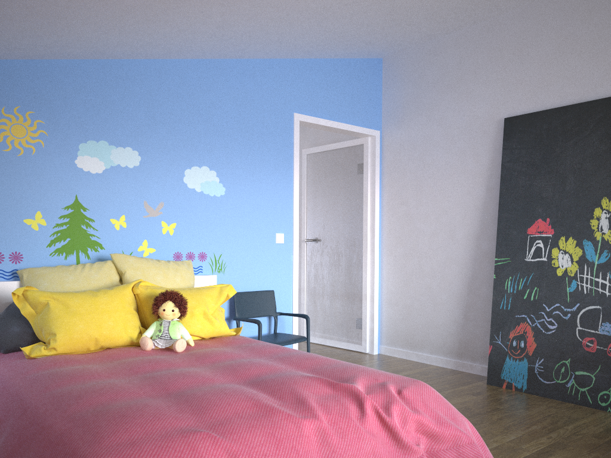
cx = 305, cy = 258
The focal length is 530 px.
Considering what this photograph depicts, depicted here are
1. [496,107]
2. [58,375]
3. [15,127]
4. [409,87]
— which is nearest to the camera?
[58,375]

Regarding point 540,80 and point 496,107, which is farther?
point 496,107

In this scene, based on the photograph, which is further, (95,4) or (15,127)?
(15,127)

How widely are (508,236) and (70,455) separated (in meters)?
3.33

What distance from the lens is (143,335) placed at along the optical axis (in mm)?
2827

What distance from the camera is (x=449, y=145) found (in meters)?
4.46

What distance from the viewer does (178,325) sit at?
2856 mm

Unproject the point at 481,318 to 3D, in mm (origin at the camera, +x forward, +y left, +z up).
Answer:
(4229, -1411, -481)

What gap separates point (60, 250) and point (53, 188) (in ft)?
1.26

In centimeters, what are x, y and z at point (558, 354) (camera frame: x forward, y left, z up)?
(356, -170, -65)

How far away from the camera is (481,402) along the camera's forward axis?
11.4 ft

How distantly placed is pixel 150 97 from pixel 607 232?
314cm

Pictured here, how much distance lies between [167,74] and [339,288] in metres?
2.64

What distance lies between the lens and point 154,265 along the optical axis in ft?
10.9

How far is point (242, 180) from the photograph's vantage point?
407cm

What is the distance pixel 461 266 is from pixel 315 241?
1.69 metres

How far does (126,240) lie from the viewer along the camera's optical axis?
3508mm

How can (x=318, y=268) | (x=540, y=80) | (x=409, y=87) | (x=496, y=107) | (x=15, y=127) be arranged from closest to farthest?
(x=15, y=127) → (x=540, y=80) → (x=496, y=107) → (x=409, y=87) → (x=318, y=268)

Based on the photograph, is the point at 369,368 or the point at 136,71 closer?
the point at 369,368

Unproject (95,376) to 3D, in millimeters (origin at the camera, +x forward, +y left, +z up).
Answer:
(2211, 878, -496)

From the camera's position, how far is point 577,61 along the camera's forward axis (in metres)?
3.64

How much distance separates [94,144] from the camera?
337cm

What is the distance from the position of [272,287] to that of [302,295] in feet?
4.81
